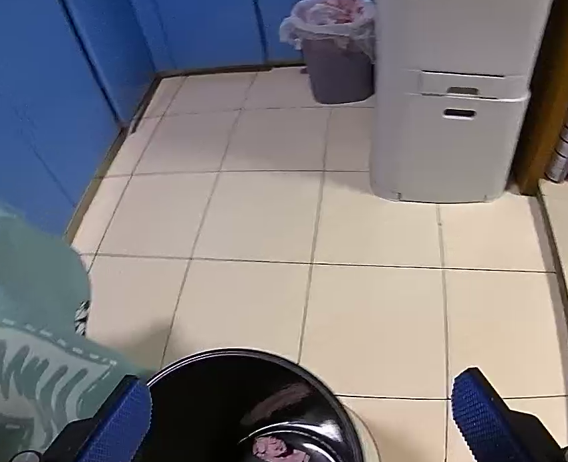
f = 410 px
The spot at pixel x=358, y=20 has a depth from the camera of 108.4 centimeters.
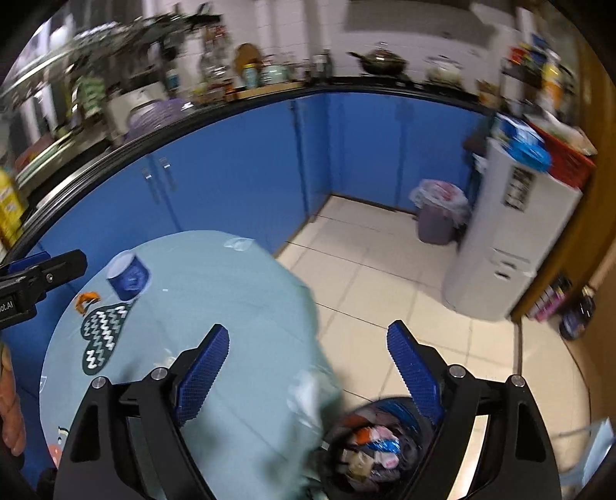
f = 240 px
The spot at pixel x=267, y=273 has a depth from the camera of 33.0 centimeters.
